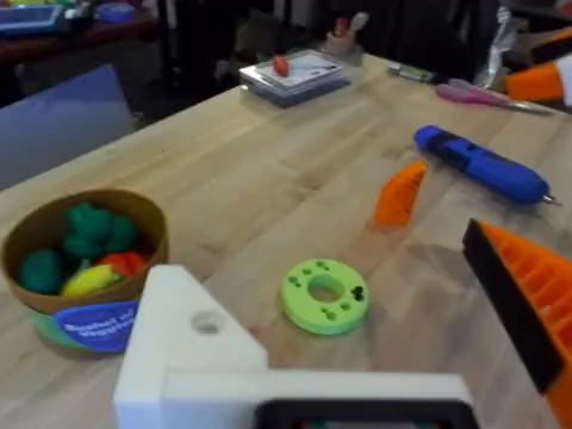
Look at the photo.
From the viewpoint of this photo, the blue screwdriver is 0.607 metres away.
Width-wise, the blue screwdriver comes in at 0.046 metres.
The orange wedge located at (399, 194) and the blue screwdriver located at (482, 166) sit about 0.175 metres from each other.
